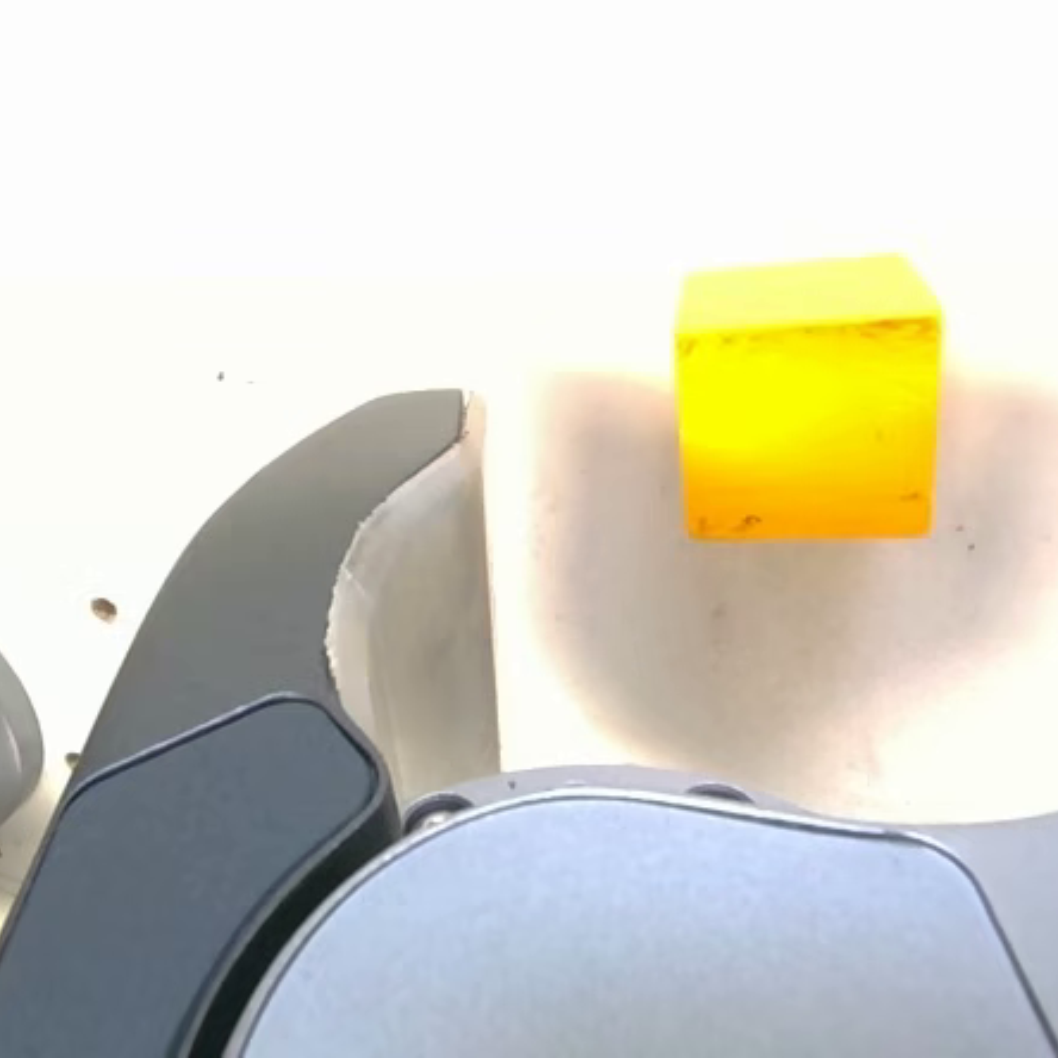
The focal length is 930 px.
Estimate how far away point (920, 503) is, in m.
0.15
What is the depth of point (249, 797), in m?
0.07
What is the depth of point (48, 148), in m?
0.21
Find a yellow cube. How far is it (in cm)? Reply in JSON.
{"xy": [806, 399], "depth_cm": 15.0}
